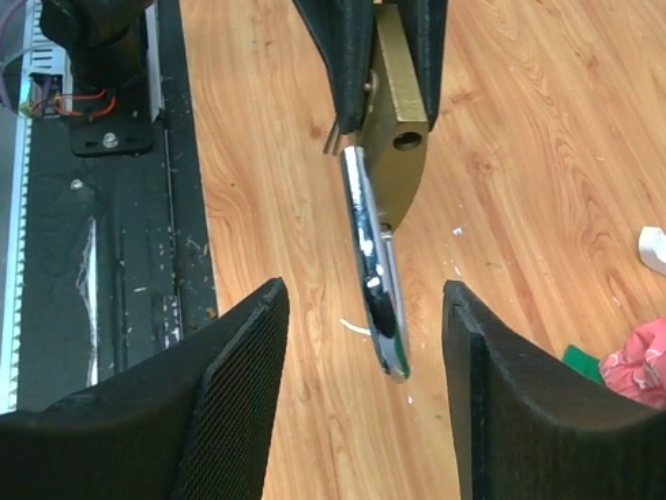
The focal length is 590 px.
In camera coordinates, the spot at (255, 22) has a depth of 65 cm.
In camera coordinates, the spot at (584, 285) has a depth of 53 cm.
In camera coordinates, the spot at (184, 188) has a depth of 55 cm.
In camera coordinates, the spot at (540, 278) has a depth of 53 cm.
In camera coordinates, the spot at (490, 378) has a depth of 9 cm.
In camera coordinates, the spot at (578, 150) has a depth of 60 cm.
